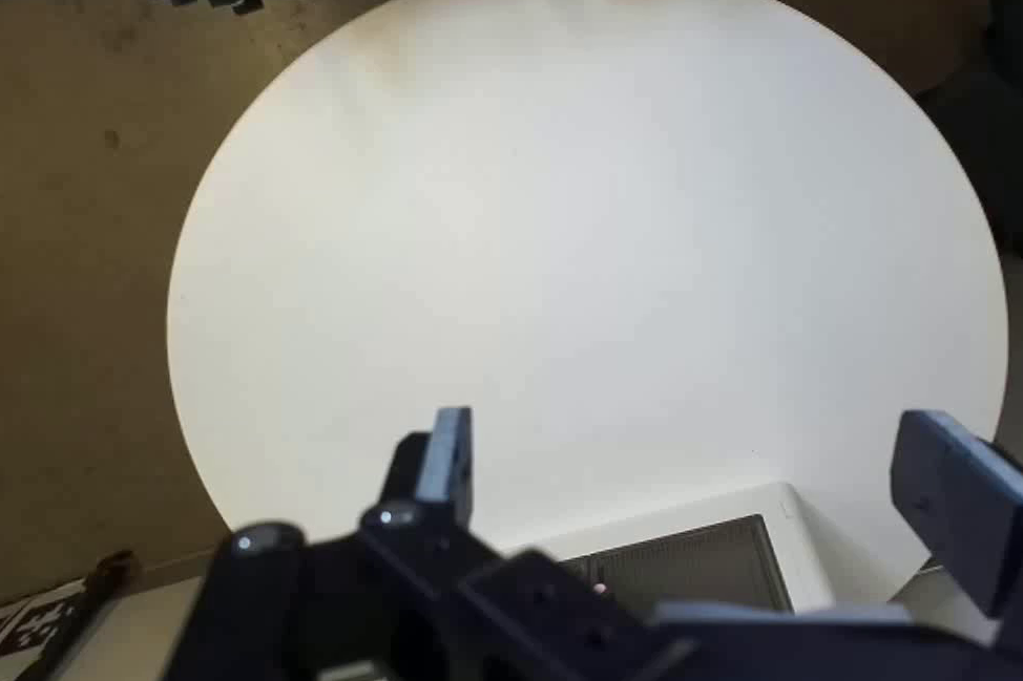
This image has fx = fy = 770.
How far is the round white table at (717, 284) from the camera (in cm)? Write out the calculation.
Real size ≈ 85.1 cm
Endpoints: (188, 212), (1007, 324)
Size in the image = √((1007 − 188)² + (324 − 212)²) = 827 px
Depth = focal length × real size ÷ size in the image = 770 × 85.1 ÷ 827 = 79.2 cm
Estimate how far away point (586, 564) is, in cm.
86.1
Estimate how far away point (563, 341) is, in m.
0.83
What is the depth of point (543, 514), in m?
0.93
